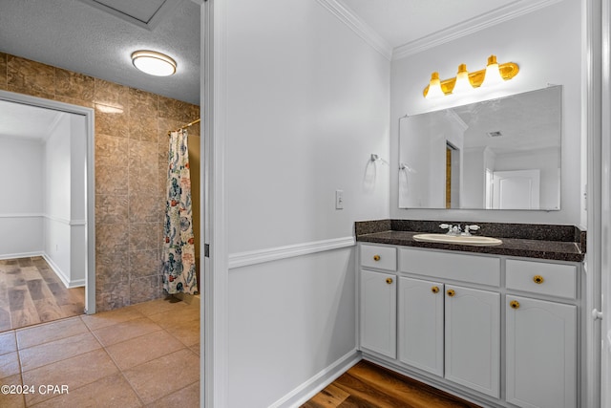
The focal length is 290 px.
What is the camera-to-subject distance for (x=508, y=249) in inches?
59.0

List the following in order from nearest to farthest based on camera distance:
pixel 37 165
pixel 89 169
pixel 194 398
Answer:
1. pixel 194 398
2. pixel 89 169
3. pixel 37 165

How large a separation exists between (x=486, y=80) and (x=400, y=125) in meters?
0.66

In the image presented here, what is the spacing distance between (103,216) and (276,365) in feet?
8.26

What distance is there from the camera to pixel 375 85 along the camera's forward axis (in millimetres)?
2316

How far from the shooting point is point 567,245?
162 centimetres

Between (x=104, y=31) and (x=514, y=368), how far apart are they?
3347 millimetres

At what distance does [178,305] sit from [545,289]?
3232 mm

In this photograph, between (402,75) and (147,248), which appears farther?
(147,248)

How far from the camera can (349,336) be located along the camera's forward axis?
2029 mm

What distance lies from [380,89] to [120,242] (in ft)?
9.81

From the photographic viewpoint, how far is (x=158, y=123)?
339 cm

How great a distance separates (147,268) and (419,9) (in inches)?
139

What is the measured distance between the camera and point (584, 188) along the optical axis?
5.08ft

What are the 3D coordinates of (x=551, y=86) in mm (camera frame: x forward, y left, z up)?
(1816, -1528, 730)

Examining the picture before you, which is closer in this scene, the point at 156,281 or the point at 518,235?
the point at 518,235

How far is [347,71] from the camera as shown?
79.4 inches

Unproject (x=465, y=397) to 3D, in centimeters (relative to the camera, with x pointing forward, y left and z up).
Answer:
(167, -91, -110)

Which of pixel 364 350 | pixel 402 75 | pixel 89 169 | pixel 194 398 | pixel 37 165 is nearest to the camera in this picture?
pixel 194 398

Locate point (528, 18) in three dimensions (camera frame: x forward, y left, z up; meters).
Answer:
(1.89, -1.44, 1.20)

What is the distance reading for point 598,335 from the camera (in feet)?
3.69

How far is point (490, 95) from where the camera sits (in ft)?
6.70

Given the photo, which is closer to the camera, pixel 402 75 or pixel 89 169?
pixel 402 75
